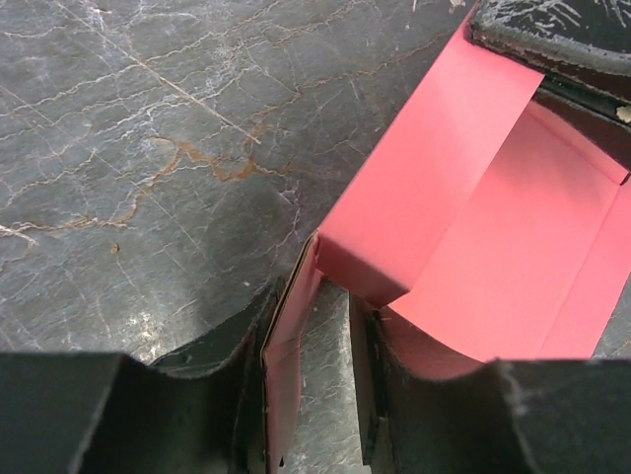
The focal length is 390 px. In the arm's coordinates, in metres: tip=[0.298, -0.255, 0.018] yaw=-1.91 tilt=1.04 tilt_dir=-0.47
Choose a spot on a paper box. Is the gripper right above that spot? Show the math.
Paper box: at (480, 227)
Spot straight below the gripper: (315, 288)
Offset right in the picture ~ 0.075 m
Offset up in the picture ~ 0.028 m
Picture right, in the arm's axes = (cos(yaw), sin(yaw)) = (cos(-1.91), sin(-1.91)) = (-0.333, -0.943)
Picture up, in the arm's axes = (-sin(yaw), cos(yaw)) = (0.943, -0.333)
Move = offset right * picture right + offset up * picture up = 0.075 * (-0.333, -0.943) + 0.028 * (0.943, -0.333) = (0.001, -0.080) m
Target = tip + move = (0.298, -0.255) + (0.001, -0.080) = (0.299, -0.335) m
Distance to move = sqrt(0.001**2 + (-0.080)**2) = 0.080 m
Lined up (within 0.02 m)? 0.080 >= 0.02, so no
